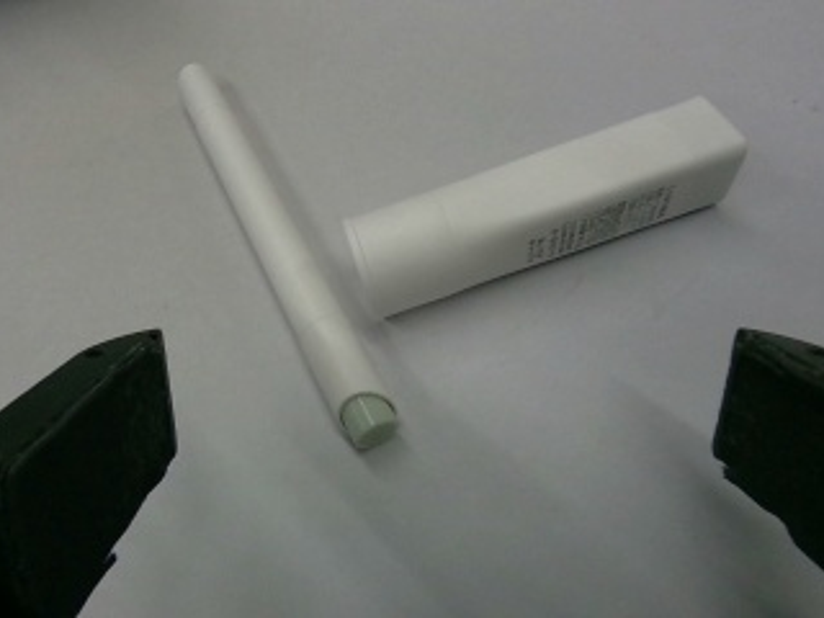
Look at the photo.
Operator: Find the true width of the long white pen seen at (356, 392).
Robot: around 12 mm
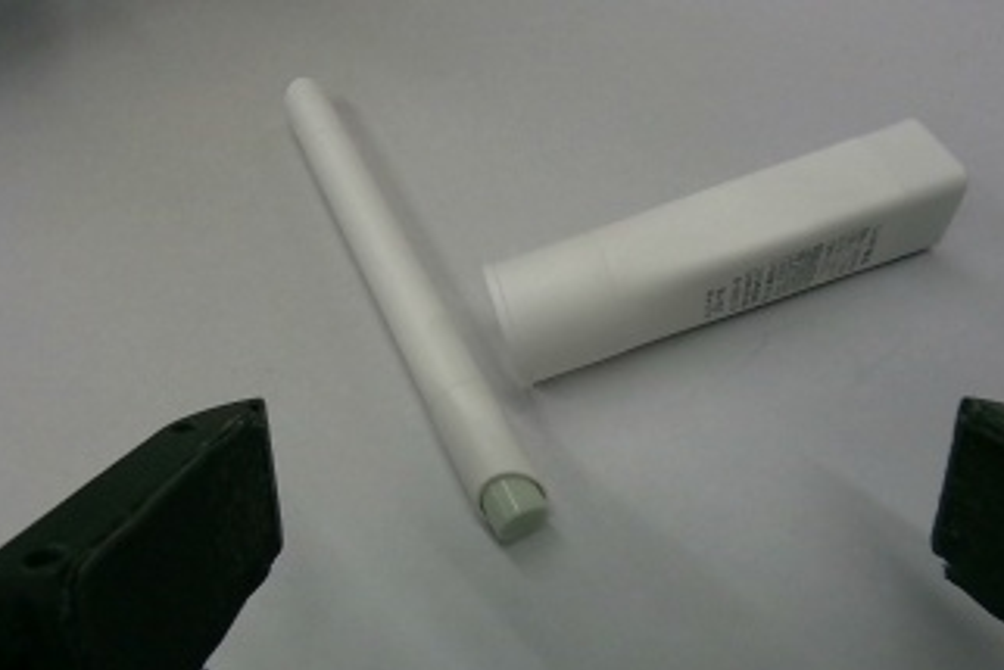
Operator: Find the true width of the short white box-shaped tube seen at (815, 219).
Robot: around 24 mm
